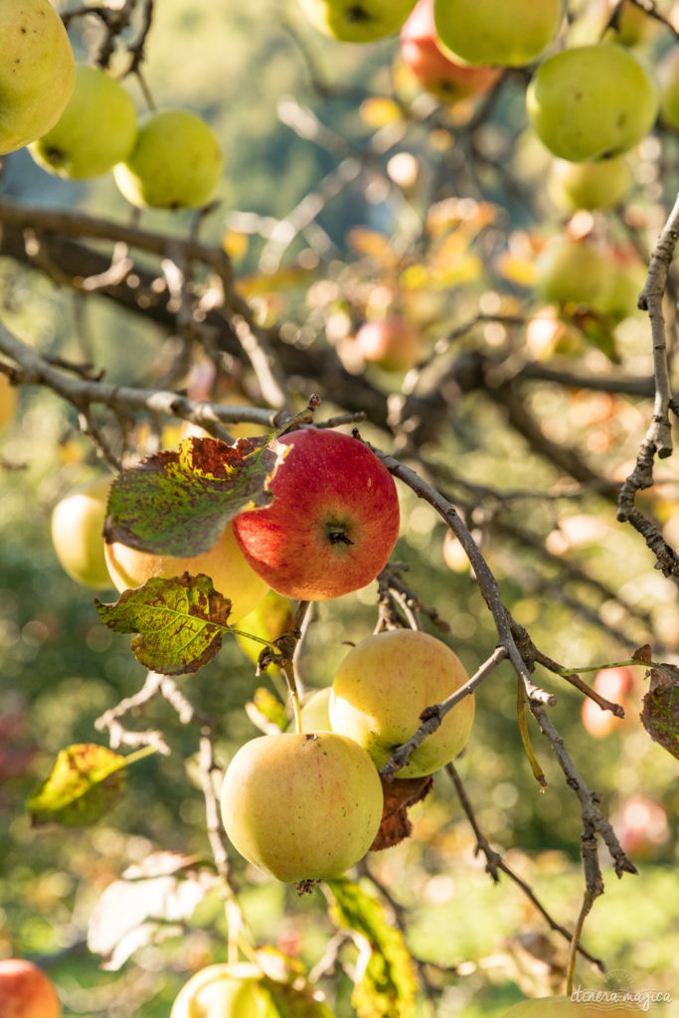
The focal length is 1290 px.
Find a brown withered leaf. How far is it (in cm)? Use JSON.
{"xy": [398, 809], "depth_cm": 55.0}
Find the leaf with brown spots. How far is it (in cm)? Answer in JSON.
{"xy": [189, 495], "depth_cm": 46.8}
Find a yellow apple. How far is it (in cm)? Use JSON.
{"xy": [206, 562], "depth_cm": 50.9}
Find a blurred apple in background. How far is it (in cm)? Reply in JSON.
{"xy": [592, 101], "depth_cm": 75.2}
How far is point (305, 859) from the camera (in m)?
0.49
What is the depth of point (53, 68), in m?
0.54
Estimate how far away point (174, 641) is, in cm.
49.1
